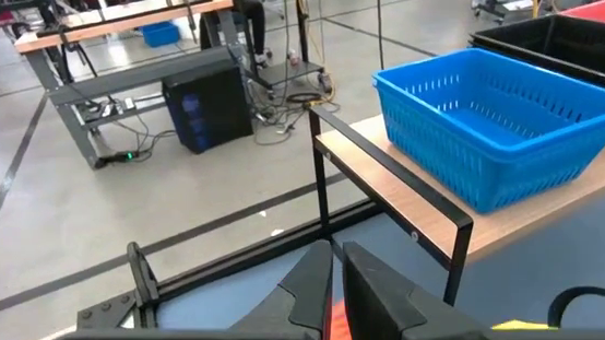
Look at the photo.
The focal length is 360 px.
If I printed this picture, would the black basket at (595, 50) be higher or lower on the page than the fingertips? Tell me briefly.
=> In the picture, the black basket at (595, 50) appears higher than the fingertips.
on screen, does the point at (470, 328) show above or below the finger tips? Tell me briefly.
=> The point at (470, 328) appears below the finger tips in the image.
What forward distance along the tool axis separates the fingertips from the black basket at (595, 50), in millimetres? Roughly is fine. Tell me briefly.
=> I'd say 276 millimetres.
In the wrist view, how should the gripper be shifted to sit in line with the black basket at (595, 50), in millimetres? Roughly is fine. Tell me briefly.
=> I'd say 275 millimetres to the right and 76 millimetres up.
